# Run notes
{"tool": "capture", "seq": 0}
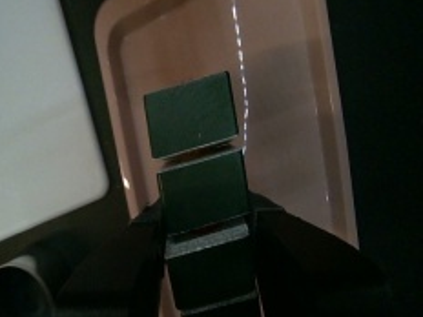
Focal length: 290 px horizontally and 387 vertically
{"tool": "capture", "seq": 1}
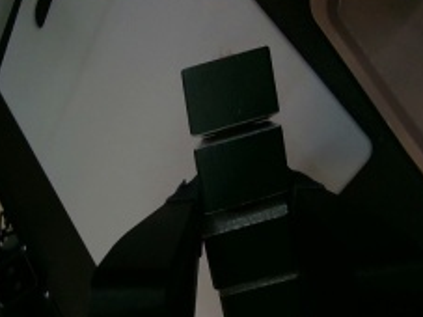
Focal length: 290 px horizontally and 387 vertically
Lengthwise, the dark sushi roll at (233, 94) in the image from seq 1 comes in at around 32 millimeters.
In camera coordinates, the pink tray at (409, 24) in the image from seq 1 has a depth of 193 millimeters.
